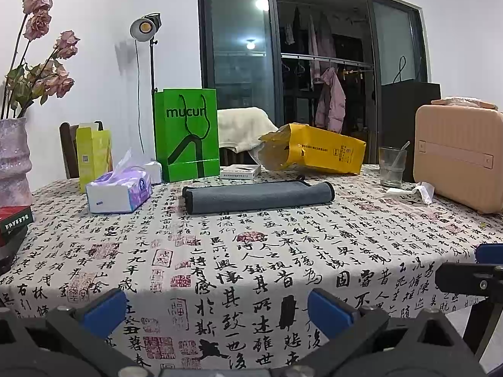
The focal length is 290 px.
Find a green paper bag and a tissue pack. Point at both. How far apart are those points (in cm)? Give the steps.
Green paper bag: pixel (187, 134), depth: about 79.3 cm
Tissue pack: pixel (118, 193), depth: about 52.3 cm
Offset in the image plane: about 22.1 cm
Depth offset = 79.3 - 52.3 = 27.0 cm
Total distance = sqrt(offset in the image plane^2 + depth offset^2) = sqrt(22.1^2 + 27.0^2) = 34.9 cm
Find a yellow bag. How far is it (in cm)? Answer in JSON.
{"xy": [315, 151], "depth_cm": 75.0}
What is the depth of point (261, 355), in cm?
31.0
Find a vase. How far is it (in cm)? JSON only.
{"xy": [7, 161], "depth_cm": 55.4}
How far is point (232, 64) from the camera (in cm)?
217.8
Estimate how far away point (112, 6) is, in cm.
142.3
